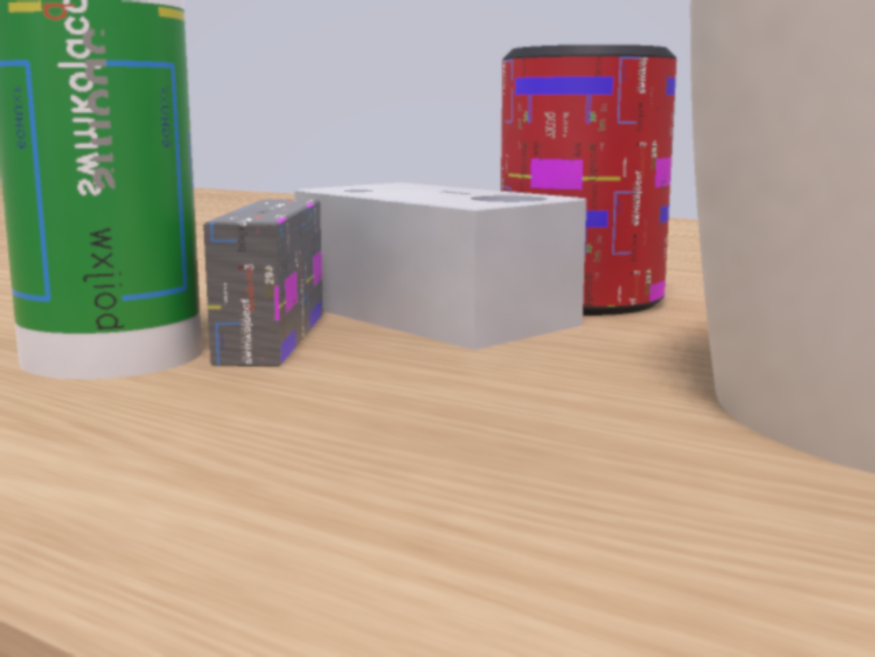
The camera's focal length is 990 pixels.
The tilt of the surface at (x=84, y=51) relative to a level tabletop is 90 deg.
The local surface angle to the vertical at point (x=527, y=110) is 0 deg.
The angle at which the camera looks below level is 13 deg.
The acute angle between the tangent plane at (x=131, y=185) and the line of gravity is 0 deg.
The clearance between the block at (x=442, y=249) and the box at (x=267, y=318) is 0.2 inches.
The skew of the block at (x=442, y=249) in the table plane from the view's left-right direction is 48 deg.
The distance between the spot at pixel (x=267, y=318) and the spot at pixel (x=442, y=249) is 2.8 inches.
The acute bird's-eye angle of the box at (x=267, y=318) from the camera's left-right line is 87 deg.
